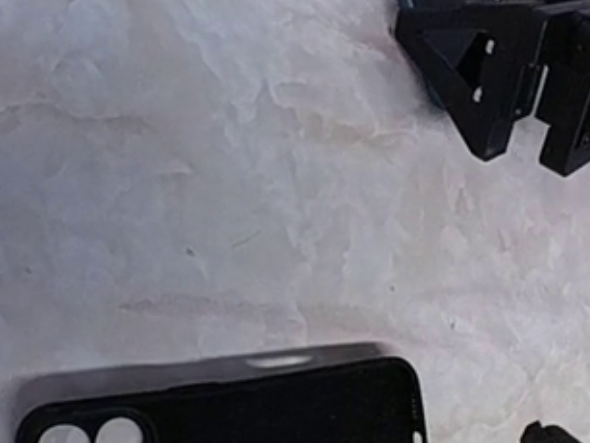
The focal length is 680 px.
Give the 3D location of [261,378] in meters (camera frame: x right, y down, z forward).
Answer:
(-0.011, 0.054, 0.231)

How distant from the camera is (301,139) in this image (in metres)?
0.269

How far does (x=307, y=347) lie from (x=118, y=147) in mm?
99

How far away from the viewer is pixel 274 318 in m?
0.244

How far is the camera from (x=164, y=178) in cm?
23.2

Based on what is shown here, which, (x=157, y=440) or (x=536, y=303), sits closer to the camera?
(x=157, y=440)

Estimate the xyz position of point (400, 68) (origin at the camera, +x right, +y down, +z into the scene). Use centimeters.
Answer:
(5.0, -7.1, 31.1)

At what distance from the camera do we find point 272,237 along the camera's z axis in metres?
0.251

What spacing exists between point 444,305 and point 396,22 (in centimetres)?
13.3

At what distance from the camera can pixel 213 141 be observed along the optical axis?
246mm

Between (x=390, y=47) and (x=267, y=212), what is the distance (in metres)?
0.112

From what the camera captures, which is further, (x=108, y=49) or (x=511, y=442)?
(x=511, y=442)

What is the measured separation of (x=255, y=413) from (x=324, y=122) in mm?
120

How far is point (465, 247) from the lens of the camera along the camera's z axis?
0.307 m

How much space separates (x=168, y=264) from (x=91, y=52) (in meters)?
0.079

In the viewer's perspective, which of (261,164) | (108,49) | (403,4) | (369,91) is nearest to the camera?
(108,49)

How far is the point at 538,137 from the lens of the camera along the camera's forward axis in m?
0.361

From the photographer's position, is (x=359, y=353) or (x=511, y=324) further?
(x=511, y=324)

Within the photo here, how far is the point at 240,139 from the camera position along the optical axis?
0.830 ft

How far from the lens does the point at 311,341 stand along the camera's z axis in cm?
25.0

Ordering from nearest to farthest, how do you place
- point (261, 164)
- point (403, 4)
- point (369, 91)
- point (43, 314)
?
point (43, 314) < point (261, 164) < point (369, 91) < point (403, 4)

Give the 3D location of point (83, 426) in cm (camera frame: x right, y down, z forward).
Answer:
(-6.3, 6.4, 19.7)

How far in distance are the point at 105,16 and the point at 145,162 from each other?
5.7 centimetres
